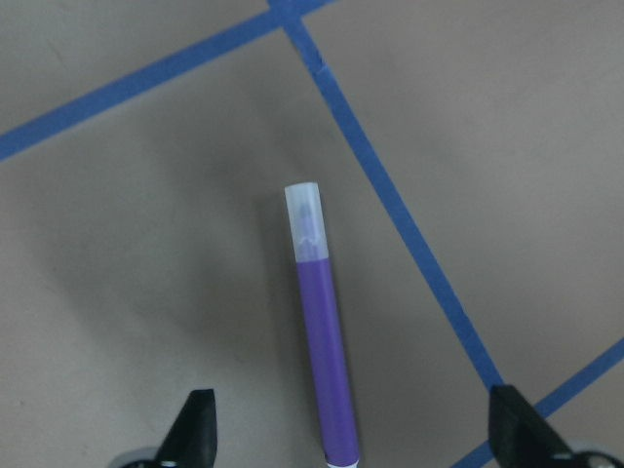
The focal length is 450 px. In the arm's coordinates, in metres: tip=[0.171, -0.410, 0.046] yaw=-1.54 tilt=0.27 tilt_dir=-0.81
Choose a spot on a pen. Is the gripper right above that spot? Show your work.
Pen: pixel (334, 407)
Spot straight below the gripper: (321, 367)
Gap right in the image ≈ 0.006 m
Gap up in the image ≈ -0.018 m
Image right, in the arm's axes = (cos(yaw), sin(yaw)) = (cos(-1.54), sin(-1.54)) = (0.031, -1.000)
Image up, in the arm's axes = (-sin(yaw), cos(yaw)) = (1.000, 0.031)
Move = gap right × image right + gap up × image up = 0.006 × (0.031, -1.000) + (-0.018) × (1.000, 0.031) = (-0.018, -0.007) m
New position = tip + move = (0.171, -0.410) + (-0.018, -0.007) = (0.153, -0.417) m
Length of the move = √((-0.018)² + (-0.007)²) = 0.019 m
Lined up (within 0.02 m)? 0.019 < 0.02, so yes
